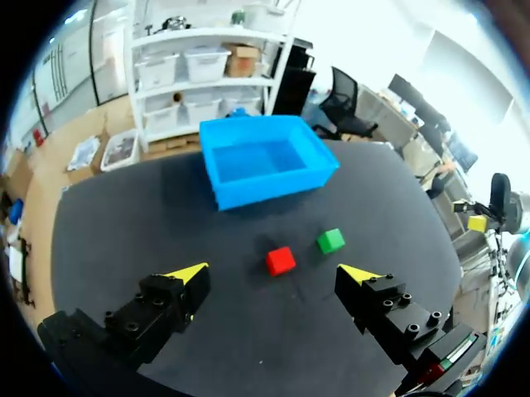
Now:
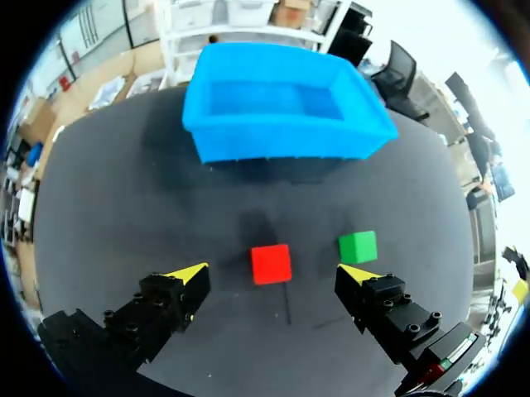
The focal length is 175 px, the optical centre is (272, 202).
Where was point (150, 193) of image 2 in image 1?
[186, 236]
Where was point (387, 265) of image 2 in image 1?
[359, 250]
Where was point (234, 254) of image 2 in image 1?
[256, 262]
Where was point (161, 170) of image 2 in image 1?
[190, 219]
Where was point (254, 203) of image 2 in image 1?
[259, 229]
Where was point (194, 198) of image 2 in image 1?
[220, 233]
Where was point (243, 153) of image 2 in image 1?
[245, 200]
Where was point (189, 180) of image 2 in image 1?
[213, 223]
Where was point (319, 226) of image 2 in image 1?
[302, 235]
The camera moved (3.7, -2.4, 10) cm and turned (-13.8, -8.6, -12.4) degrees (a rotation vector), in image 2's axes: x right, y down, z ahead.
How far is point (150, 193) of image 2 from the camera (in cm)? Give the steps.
In image 1: (186, 236)
Lens distortion: too large to triangulate
Depth by eye ≈ 15.3 cm
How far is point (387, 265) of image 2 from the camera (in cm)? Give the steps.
In image 1: (359, 250)
Lens distortion: too large to triangulate
Depth by eye ≈ 18.5 cm
